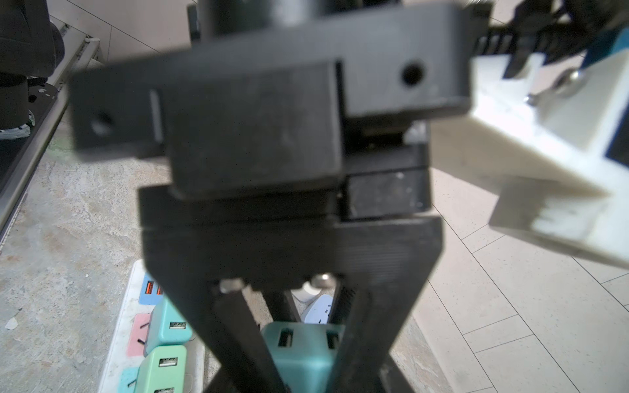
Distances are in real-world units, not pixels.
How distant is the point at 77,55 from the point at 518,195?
0.645 meters

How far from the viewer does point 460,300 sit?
1.795ft

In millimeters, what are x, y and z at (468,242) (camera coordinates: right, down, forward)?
(417, 73, 553)

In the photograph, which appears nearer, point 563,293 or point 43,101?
point 43,101

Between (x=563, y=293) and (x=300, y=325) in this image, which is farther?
(x=563, y=293)

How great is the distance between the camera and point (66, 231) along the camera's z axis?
241 millimetres

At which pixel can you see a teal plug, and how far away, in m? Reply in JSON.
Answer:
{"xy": [303, 360], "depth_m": 0.069}

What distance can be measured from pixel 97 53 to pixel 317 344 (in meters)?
0.682

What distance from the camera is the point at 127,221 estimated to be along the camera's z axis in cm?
28.6

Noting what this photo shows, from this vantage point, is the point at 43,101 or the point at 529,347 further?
the point at 529,347

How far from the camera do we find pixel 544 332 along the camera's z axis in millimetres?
438

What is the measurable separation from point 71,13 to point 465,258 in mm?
980

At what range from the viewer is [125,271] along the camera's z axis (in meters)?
0.252

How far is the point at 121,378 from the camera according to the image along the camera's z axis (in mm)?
180

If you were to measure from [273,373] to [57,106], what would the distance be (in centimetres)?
46.7

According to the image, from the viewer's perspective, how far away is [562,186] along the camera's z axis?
0.064 m

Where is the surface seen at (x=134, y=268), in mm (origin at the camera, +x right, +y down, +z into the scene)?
(-179, 56, 235)

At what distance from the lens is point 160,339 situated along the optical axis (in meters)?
0.174
